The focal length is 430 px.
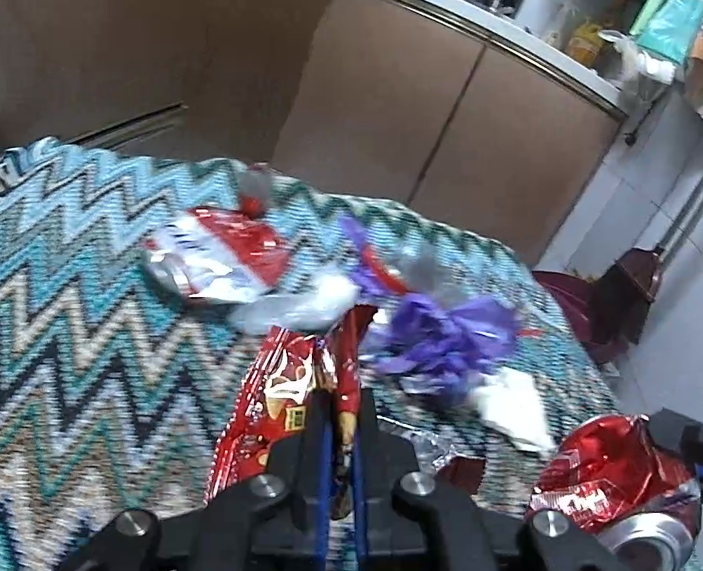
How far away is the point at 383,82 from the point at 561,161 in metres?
0.555

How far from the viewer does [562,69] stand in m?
0.956

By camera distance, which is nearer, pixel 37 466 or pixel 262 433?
pixel 262 433

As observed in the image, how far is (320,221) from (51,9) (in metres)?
0.370

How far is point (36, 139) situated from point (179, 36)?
28.2 centimetres

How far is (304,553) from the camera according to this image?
2.41 inches

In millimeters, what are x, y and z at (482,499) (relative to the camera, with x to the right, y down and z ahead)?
(81, 131, 233)

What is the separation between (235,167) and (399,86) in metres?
0.850

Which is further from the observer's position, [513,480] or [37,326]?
[513,480]

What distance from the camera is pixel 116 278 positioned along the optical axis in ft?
0.840

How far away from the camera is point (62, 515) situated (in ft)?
0.451

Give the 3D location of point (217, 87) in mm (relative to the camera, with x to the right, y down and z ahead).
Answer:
(-256, -382, 739)

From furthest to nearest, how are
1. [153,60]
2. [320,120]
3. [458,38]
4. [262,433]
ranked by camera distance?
[320,120], [458,38], [153,60], [262,433]

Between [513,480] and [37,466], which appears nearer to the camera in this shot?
[37,466]

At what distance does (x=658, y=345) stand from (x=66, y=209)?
1017 mm

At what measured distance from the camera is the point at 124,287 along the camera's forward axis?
9.95 inches

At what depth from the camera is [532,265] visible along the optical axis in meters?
1.297

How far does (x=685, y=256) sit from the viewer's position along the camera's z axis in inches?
29.72

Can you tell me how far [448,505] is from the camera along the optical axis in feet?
0.237

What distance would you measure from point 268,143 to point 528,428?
1.118 m

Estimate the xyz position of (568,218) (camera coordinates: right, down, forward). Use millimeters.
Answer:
(656, -204, 1178)

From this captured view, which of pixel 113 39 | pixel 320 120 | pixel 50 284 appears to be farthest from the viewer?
pixel 320 120

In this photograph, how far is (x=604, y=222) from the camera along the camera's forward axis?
980 mm
